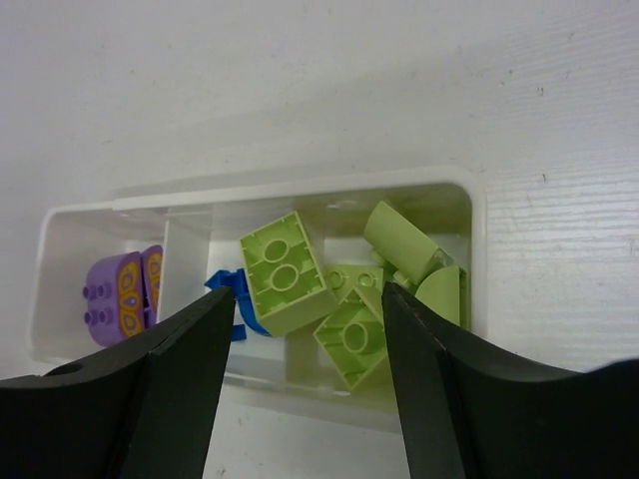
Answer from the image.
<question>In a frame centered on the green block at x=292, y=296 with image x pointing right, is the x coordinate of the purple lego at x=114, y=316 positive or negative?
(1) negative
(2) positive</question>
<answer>(1) negative</answer>
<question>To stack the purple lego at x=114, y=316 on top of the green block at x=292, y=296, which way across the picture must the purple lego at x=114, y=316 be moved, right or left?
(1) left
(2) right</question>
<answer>(2) right</answer>
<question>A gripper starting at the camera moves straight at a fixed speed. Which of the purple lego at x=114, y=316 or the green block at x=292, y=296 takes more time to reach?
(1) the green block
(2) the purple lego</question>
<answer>(2) the purple lego</answer>
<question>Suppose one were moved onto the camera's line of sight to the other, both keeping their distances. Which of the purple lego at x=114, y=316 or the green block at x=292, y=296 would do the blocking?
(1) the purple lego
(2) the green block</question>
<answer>(2) the green block</answer>
